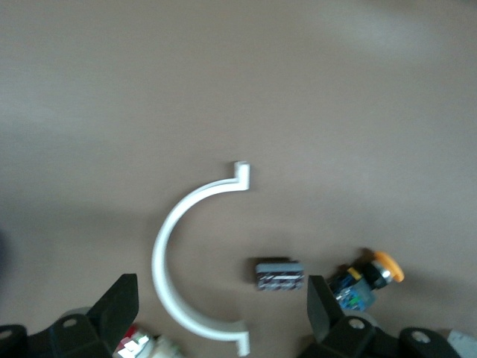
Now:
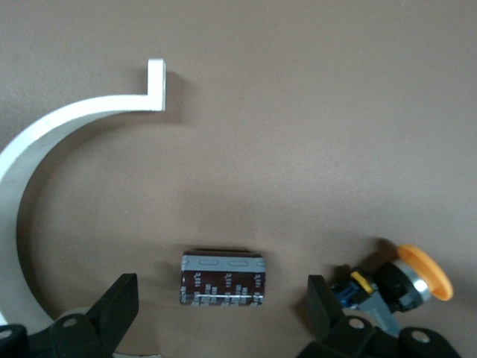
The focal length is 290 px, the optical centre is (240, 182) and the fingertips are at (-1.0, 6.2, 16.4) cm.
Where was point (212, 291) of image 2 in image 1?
[274, 283]
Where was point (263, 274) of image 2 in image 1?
[301, 272]
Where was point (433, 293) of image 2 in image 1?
[393, 278]
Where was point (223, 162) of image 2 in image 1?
[275, 210]
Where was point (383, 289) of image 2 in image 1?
[366, 276]
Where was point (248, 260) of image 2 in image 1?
[292, 264]
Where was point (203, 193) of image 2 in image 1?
[265, 228]
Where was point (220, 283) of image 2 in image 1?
[278, 278]
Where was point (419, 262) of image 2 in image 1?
[386, 261]
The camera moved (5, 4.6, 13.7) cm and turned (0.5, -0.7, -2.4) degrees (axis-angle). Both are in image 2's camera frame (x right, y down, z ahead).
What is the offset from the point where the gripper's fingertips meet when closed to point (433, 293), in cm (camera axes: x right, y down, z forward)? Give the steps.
In image 1: (393, 278)
Lens distortion: small
Corrected for the turn = (393, 278) rotated by (-0.5, 0.7, 2.4) degrees = (394, 288)
Disparity in x = 394 - 433 = -39 px
Pixels from centre = 394 - 240 = 154 px
Depth = (focal length * move right - pixels from centre * move ahead) / disparity = (290 * 5 - 154 * 13.7) / (-39) = (1450 - 2109.8) / (-39) = -659.8 / (-39) = 16.9 cm
Right of the camera ~ 11.4 cm
Down from the camera ~ 6.6 cm
Offset = (right, down, depth) - fingertips = (11.4, 6.6, 16.9) - (-1.0, 6.2, 16.4) = (12.4, 0.4, 0.5) cm
If I closed now, would that point be between the fingertips? no
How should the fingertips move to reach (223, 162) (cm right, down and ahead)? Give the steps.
In image 1: (275, 210)
Lens distortion: small
Corrected for the turn = (275, 210) rotated by (-0.5, 0.7, 2.4) degrees = (277, 214)
Disparity in x = 277 - 223 = 54 px
Pixels from centre = 277 - 240 = 37 px
Depth = (focal length * move right - pixels from centre * move ahead) / disparity = (290 * 5 - 37 * 13.7) / 54 = (1450 - 506.9) / 54 = 943.1 / 54 = 17.5 cm
Right of the camera = (x - centre x) * depth / focal length = (223 - 240) * 17.5 / 290 = -1.0 cm
Down from the camera = (y - centre y) * depth / focal length = (162 - 182) * 17.5 / 290 = -1.2 cm
Offset = (right, down, depth) - fingertips = (-1.0, -1.2, 17.5) - (-1.0, 6.2, 16.4) = (0.0, -7.4, 1.1) cm
If I closed now, would that point be between the fingertips? no
